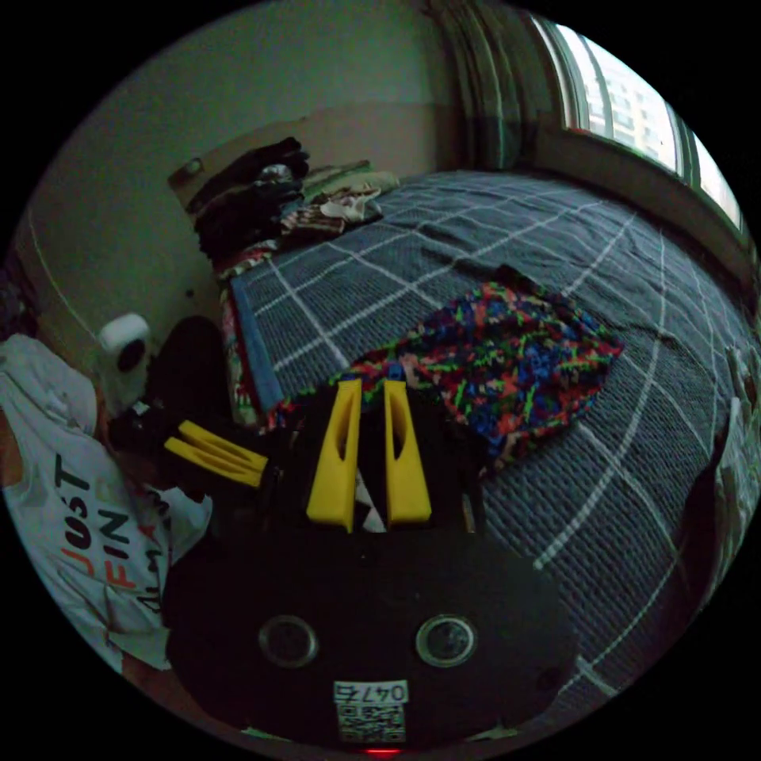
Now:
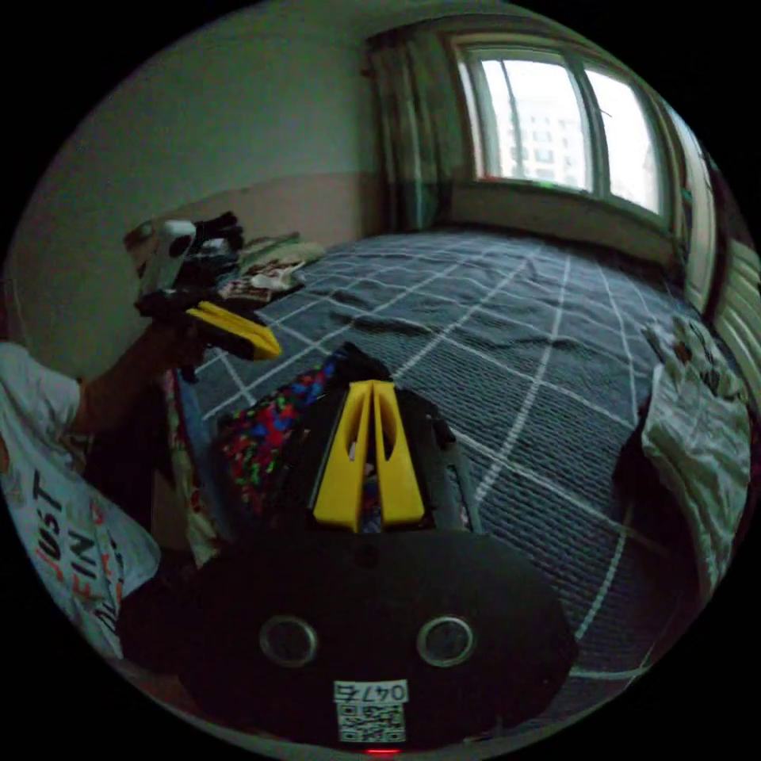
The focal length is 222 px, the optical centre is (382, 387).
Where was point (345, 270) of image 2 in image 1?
[427, 203]
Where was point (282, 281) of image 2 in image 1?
[357, 210]
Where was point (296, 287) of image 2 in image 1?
[374, 218]
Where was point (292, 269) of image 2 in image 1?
[367, 199]
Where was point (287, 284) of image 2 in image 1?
[363, 214]
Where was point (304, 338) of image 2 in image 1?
[394, 277]
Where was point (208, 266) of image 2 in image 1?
[269, 194]
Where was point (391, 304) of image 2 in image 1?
[494, 249]
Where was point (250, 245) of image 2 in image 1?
[313, 173]
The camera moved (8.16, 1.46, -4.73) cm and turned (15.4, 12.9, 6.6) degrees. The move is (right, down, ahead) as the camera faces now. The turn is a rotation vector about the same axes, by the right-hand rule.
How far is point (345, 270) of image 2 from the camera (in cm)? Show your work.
In image 1: (427, 203)
Lens distortion: too large to triangulate
Depth by eye ≈ 76.4 cm
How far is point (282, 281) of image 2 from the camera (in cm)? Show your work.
In image 1: (357, 210)
Lens distortion: too large to triangulate
Depth by eye ≈ 65.6 cm
